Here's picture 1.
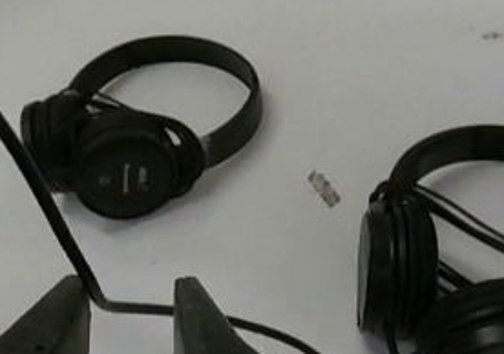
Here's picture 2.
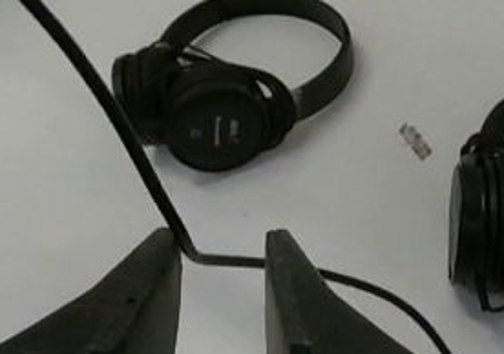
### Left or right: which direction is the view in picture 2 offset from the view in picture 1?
left

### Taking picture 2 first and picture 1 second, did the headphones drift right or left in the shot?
left

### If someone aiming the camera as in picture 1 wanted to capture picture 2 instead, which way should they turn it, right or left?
left

